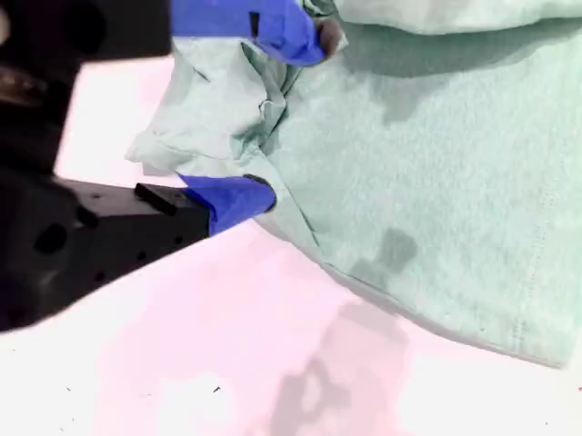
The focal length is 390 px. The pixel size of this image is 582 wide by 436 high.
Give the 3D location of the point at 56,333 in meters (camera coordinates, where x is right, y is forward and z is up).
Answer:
(-0.209, 0.329, -0.112)

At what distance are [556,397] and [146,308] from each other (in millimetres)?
247

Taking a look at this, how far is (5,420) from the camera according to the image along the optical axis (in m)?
0.327

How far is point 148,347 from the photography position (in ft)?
0.893

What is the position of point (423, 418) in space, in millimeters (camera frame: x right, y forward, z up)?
(44, 159, -91)

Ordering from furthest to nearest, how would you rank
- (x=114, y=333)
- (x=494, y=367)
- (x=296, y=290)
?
1. (x=114, y=333)
2. (x=296, y=290)
3. (x=494, y=367)

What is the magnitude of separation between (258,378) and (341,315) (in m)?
0.065

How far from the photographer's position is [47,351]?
0.327 meters

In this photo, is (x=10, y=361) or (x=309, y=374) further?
(x=10, y=361)

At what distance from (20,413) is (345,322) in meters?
0.306

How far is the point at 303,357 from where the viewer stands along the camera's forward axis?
0.197 metres

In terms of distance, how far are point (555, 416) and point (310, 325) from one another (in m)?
0.104

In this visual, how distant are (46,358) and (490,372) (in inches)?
13.27

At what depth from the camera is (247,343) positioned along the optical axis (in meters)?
0.221

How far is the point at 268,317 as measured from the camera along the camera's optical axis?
0.215m

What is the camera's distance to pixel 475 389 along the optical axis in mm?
150

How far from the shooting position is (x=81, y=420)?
0.963ft

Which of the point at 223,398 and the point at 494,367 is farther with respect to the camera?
the point at 223,398

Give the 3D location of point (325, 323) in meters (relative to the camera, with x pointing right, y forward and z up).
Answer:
(0.007, 0.193, -0.062)

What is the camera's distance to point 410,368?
0.542 ft

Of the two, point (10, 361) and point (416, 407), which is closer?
point (416, 407)

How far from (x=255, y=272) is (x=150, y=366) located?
11.3cm

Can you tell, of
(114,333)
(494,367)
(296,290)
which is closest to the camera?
(494,367)
